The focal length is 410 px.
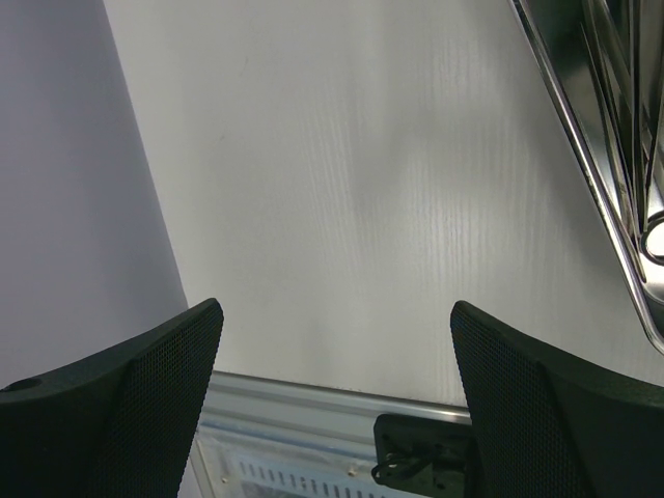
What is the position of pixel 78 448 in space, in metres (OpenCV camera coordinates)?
(-0.044, 0.033, 0.068)

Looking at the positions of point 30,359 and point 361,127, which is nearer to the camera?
point 361,127

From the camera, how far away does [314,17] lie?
229mm

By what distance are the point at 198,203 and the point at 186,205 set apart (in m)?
0.013

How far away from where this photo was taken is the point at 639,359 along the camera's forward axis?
0.233m

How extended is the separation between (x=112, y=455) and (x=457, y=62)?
0.220 m

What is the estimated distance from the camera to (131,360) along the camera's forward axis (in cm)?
8.8

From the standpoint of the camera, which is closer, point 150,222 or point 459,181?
point 459,181

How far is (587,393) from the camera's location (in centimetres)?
6.8

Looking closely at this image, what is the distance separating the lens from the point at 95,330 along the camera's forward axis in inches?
12.64

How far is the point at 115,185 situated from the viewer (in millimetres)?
323

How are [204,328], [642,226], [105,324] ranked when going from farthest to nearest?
[105,324]
[642,226]
[204,328]

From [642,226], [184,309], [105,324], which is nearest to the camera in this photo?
[642,226]

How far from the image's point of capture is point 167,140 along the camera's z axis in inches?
11.74

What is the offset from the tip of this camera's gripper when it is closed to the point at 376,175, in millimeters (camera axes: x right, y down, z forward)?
(24, -67, 101)

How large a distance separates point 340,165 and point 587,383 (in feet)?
0.666

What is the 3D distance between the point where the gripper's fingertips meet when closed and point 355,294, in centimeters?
13.9

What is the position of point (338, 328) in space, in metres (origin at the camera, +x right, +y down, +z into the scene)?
(0.000, 0.057, 0.304)

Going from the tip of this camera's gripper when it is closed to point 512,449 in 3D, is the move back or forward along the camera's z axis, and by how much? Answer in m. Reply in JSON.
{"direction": "back", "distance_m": 0.051}

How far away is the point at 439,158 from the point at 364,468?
263 mm

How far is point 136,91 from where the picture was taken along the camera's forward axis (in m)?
0.292

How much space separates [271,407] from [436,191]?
24.3cm

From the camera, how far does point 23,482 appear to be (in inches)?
2.35

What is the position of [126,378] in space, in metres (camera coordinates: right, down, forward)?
(-0.044, 0.026, 0.083)

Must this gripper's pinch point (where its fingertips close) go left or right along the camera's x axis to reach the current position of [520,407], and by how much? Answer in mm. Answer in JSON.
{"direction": "right", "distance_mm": 43}

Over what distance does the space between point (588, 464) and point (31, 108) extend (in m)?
0.345
